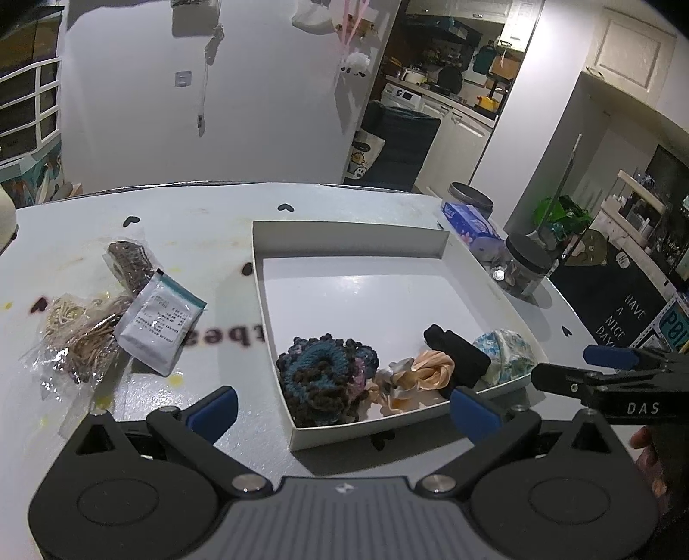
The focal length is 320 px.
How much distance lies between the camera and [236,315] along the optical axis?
343mm

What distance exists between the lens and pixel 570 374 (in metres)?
0.169

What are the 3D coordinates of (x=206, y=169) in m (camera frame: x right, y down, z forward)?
(-0.512, -0.545, 1.039)

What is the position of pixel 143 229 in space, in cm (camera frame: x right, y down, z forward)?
(-29.8, -12.7, 39.9)

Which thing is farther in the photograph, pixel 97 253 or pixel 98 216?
pixel 98 216

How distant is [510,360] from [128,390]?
39.4 centimetres

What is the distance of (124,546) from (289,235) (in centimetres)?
40.7

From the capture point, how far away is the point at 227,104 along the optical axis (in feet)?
2.914

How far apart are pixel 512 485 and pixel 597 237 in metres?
1.793

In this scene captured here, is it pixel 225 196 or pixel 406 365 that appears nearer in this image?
pixel 406 365

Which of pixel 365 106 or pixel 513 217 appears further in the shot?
pixel 513 217

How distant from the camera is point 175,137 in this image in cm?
90.0

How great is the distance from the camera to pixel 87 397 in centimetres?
22.5

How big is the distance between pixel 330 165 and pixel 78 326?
3.905 ft

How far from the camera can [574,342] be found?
0.477m

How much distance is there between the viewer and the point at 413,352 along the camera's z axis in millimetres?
368

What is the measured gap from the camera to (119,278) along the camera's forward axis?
33.0 cm

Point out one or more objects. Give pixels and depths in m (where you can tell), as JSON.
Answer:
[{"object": "table", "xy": [215, 233], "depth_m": 0.431}, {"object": "dark mat", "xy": [620, 310]}]
